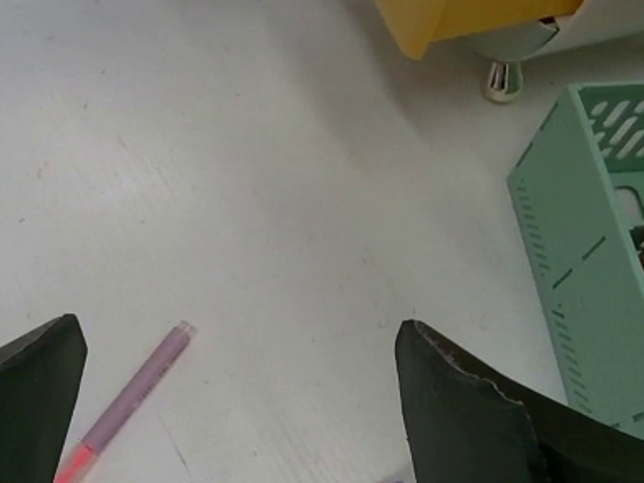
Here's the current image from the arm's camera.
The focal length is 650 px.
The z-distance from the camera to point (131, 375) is 34 cm.
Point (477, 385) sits 11 cm from the camera.
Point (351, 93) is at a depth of 44 cm.
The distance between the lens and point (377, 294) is 37 cm.
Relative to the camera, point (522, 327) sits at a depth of 37 cm.
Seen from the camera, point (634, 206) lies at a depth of 42 cm.
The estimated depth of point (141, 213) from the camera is 38 cm.
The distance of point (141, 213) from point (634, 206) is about 30 cm.
